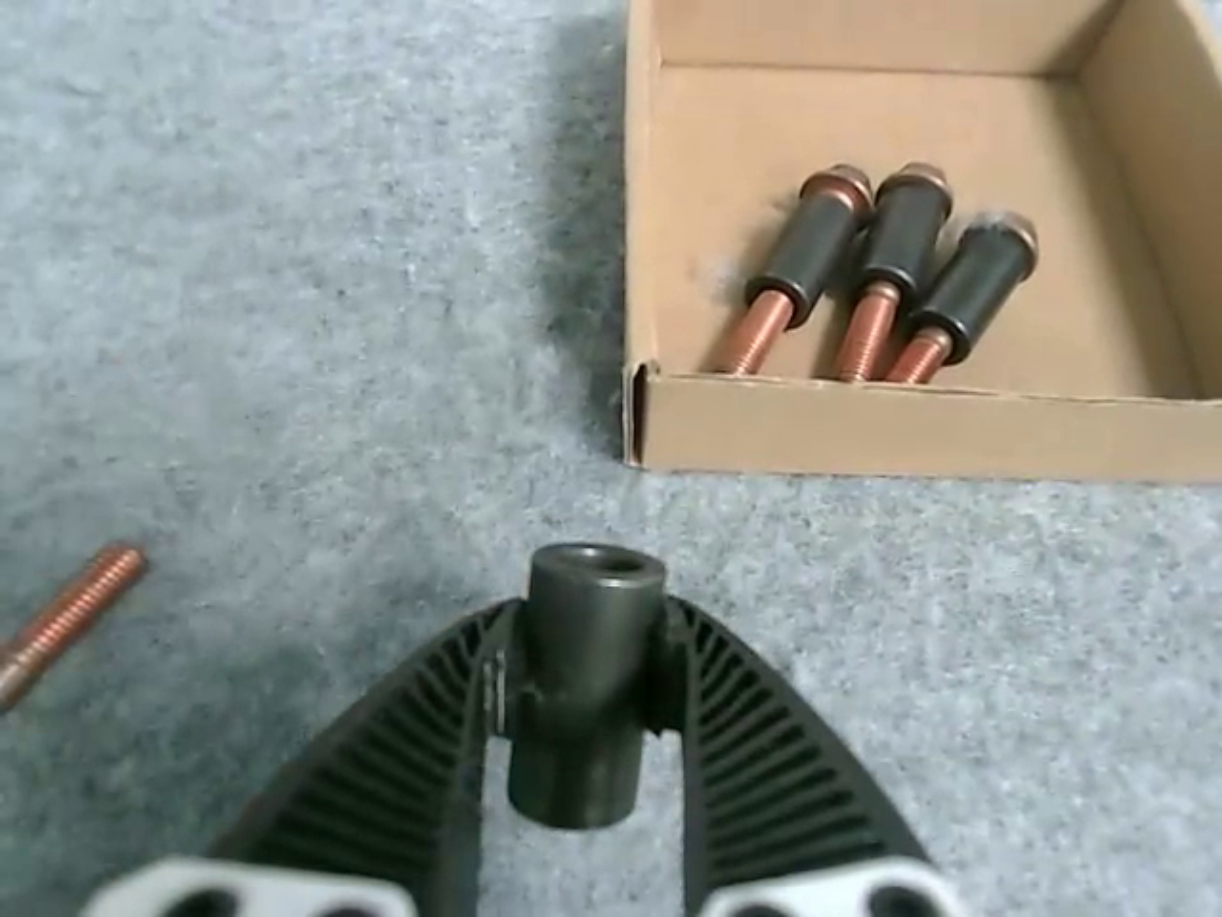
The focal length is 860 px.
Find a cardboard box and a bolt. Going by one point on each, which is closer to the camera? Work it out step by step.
Cardboard box: pixel (1072, 113), depth: about 27.2 cm
Bolt: pixel (829, 218), depth: about 22.3 cm
Comparison: 22.3 < 27.2
Closer to the camera: bolt
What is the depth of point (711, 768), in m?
0.093
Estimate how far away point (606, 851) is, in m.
0.160
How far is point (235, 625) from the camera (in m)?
0.179
